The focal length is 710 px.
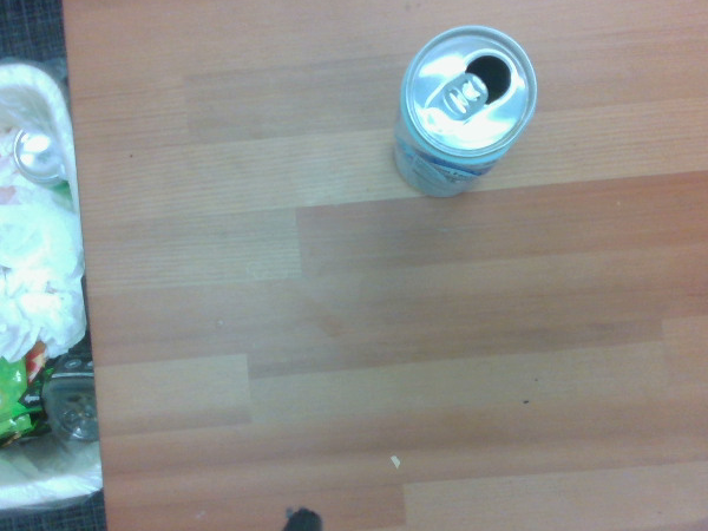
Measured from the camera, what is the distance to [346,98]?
0.426 m

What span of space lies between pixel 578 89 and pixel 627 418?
0.196 metres

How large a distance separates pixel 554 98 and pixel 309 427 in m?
0.243

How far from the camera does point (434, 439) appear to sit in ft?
1.396

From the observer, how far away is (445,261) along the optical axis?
426mm

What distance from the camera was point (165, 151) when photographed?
428mm

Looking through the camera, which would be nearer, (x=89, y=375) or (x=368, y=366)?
(x=368, y=366)

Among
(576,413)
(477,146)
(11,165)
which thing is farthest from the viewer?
(11,165)

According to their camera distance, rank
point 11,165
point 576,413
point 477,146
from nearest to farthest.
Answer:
1. point 477,146
2. point 576,413
3. point 11,165

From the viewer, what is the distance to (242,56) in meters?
0.427

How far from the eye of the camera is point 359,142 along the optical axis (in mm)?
426

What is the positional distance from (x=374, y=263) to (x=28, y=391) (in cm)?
33.4

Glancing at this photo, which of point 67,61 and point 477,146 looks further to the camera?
point 67,61

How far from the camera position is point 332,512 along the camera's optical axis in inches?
16.76

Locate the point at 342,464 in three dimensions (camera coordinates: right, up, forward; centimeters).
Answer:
(-0.7, -11.8, 42.6)

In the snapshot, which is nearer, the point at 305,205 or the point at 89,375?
the point at 305,205

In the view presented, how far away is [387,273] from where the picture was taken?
1.399 ft

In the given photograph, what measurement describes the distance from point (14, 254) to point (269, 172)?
0.279m

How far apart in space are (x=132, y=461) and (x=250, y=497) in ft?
0.239

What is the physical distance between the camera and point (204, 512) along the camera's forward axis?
1.399 feet

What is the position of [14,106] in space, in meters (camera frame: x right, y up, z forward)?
(-0.252, 0.118, 0.535)

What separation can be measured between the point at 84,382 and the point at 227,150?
0.259 m

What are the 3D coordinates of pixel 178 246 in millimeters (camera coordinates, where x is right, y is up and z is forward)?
(-105, 12, 428)
